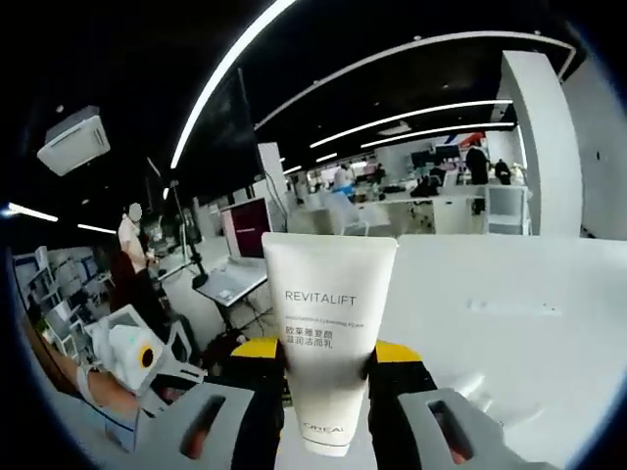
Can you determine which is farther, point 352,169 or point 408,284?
point 352,169

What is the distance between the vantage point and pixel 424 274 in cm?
66.5

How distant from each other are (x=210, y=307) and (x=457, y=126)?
6133mm

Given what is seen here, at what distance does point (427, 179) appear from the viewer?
2.20 metres

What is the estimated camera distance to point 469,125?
370.9 centimetres

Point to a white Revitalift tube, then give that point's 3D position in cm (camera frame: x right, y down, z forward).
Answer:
(327, 333), at (0.1, 3.8, 8.4)

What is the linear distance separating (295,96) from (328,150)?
8.579 ft

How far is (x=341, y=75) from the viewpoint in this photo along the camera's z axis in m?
2.33

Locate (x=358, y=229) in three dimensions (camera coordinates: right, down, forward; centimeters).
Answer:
(31.6, -15.9, 204.2)

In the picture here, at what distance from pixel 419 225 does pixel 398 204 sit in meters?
0.85

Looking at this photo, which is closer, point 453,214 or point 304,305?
point 304,305

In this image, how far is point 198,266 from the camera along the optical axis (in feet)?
4.21

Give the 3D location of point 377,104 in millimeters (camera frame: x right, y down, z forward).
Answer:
(1043, -2877, 3413)

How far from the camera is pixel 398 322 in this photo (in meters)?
0.48

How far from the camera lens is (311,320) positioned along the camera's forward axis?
0.08 m

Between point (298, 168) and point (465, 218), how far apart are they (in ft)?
14.66

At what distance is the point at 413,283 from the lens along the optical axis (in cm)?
63.1

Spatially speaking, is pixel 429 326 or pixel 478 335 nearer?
pixel 478 335
